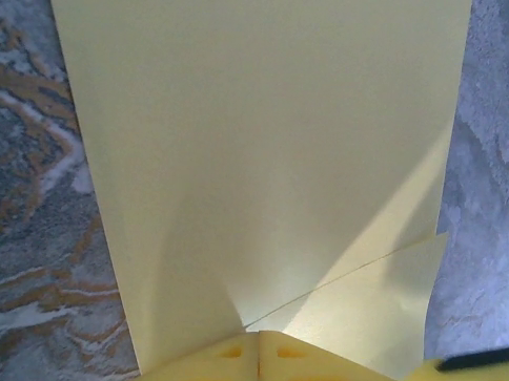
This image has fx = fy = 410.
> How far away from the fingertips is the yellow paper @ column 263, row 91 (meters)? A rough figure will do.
0.06
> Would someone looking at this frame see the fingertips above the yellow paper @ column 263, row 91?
no
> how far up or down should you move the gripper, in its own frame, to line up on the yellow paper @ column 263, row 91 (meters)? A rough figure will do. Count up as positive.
0.06
